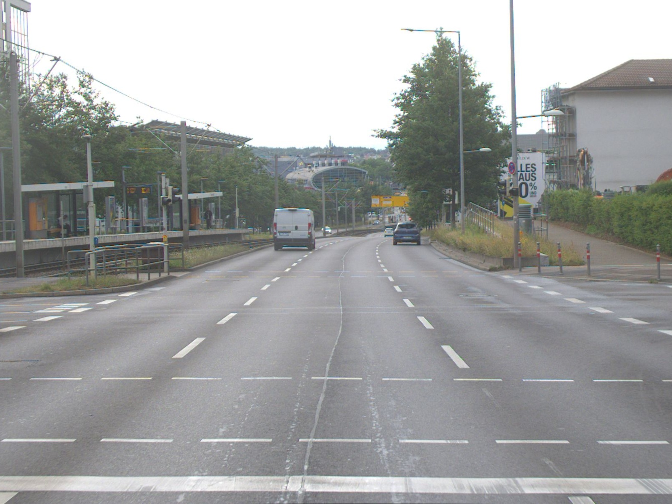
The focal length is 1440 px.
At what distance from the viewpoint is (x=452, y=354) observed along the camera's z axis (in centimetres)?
1707

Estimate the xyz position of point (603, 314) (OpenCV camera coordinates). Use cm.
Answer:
(462, 107, 2477)

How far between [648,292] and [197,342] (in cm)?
1610

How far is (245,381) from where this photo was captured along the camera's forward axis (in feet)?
46.1

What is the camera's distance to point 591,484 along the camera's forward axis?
855 cm

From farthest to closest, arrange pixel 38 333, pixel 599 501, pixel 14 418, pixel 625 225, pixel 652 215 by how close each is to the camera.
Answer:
1. pixel 625 225
2. pixel 652 215
3. pixel 38 333
4. pixel 14 418
5. pixel 599 501

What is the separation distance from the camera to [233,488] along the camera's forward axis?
8336 mm

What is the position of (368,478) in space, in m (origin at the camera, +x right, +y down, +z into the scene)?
(0.20, 1.38, 8.81)

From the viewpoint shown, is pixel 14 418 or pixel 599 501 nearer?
pixel 599 501

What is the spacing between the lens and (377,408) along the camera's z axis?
476 inches

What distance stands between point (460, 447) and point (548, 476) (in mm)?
1284

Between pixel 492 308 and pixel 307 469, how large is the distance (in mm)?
17821

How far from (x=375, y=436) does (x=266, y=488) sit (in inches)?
85.7

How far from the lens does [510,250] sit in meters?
48.0

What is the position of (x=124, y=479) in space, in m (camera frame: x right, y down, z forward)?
(-1.28, 1.37, 8.76)

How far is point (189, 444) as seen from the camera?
10.2m

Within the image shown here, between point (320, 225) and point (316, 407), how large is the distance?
6329 cm

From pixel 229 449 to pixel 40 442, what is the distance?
4.57 feet

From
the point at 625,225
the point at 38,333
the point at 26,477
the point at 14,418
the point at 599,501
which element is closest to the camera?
the point at 599,501

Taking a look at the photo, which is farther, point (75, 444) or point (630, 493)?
point (75, 444)

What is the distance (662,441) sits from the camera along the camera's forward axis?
10.4 m

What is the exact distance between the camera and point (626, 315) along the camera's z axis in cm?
2476

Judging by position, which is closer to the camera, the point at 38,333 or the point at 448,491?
the point at 448,491
